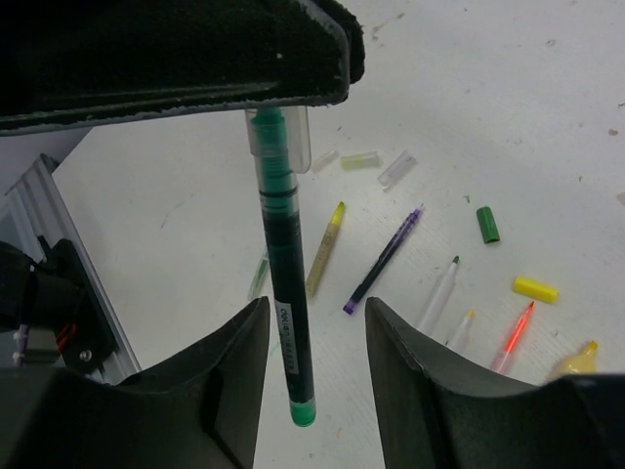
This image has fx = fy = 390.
> Can you tell how far pixel (435, 243) is from the camera (centimetres)? Just the number.
34.5
> What depth would a depth sensor at the camera report for pixel (65, 101) (centimetres)? Just the number.
7.6
> What distance separates pixel (188, 215) from the camera (centimetres)? Just the number.
47.2
> How far is pixel (368, 85) away from pixel (188, 215) (centimetres)? Just the number.
26.1
> What depth does the camera see pixel (491, 184) at (centimetres)? Just the number.
34.1
> Compute the depth of pixel (575, 370) in camera coordinates. Use centimetres. Just the number.
27.4
> Pixel (368, 85) — depth (centimetres)? Just the number.
42.4
